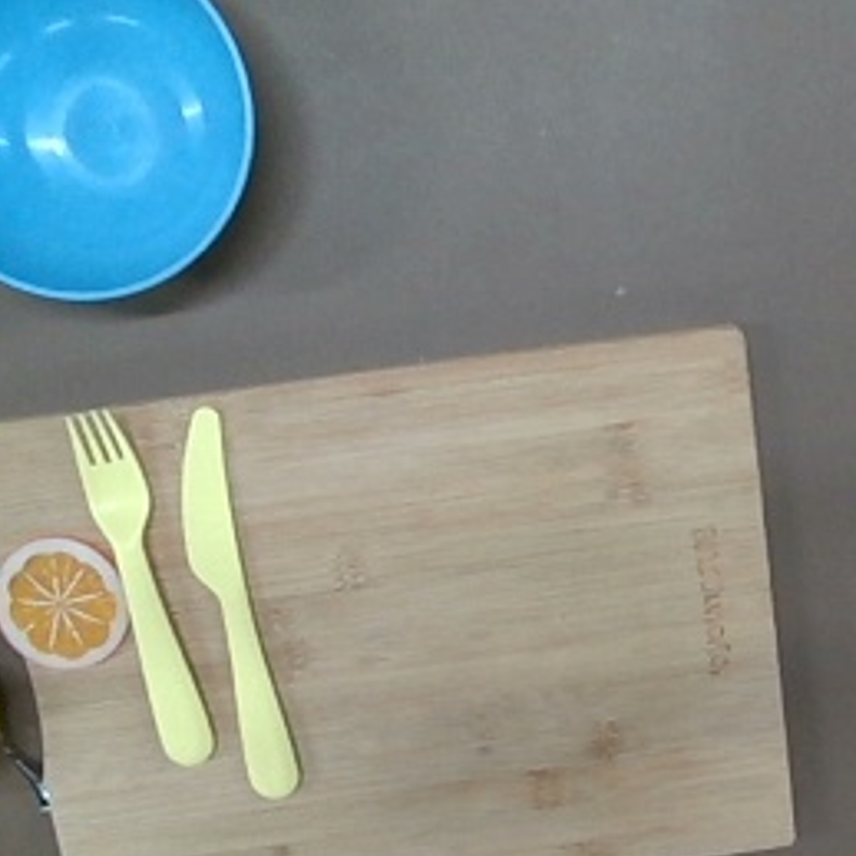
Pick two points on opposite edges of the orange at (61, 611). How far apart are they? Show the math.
Physical span ≈ 5.5 cm
Edge pixels: (61, 540), (61, 665)
Span in the image = 665 − 540 = 125 px
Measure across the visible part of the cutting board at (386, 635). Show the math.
Physical span ≈ 32.4 cm
Edge pixels: (30, 681), (768, 586)
Span in the image = √((768 − 30)² + (681 − 586)²) = 744 px
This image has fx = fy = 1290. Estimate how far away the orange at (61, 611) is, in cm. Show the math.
Distance from the camera = focal length × physical span / span in the image = 1290 × 5.5 / 125 = 56.8 cm
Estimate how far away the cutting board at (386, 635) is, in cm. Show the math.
Distance from the camera = focal length × physical span / span in the image = 1290 × 32.4 / 744 = 56.2 cm
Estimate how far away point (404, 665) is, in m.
0.561
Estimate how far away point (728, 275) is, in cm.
54.7
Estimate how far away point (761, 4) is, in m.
0.526
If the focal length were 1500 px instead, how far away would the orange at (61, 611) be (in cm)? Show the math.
Distance from the camera = focal length × physical span / span in the image = 1500 × 5.5 / 125 = 66.0 cm
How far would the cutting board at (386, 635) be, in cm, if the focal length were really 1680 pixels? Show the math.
Distance from the camera = focal length × physical span / span in the image = 1680 × 32.4 / 744 = 73.2 cm
